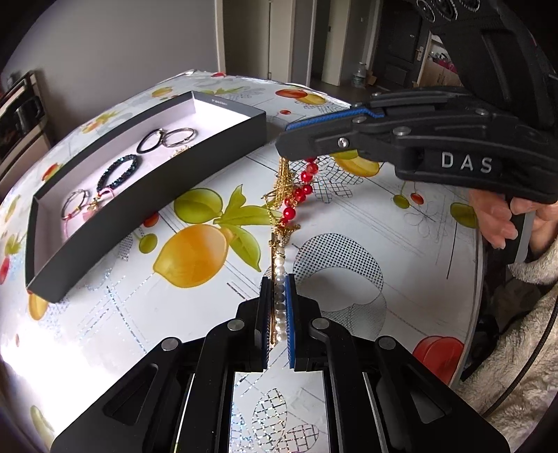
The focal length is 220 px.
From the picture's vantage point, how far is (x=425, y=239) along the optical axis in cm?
16.4

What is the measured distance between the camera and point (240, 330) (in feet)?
0.238

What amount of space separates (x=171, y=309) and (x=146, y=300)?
2.3 cm

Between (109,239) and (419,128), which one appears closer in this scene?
(419,128)

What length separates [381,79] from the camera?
276.3cm

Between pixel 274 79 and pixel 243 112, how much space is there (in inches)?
93.39

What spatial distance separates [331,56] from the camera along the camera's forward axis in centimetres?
229.5

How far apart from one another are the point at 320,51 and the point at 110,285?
3.434 meters

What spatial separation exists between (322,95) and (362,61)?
3.727m

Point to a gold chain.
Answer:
(283, 181)

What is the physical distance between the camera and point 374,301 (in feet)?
0.435

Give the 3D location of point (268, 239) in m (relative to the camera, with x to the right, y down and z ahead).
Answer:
(-0.008, 0.006, 0.161)

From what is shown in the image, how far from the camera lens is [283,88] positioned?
14.29 inches

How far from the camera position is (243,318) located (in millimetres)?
84

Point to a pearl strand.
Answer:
(280,261)

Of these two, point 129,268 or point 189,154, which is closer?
point 129,268

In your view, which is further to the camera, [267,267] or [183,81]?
[183,81]

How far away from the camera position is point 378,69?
2651mm

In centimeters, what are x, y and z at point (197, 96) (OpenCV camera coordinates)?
(-12.3, -20.2, 26.1)
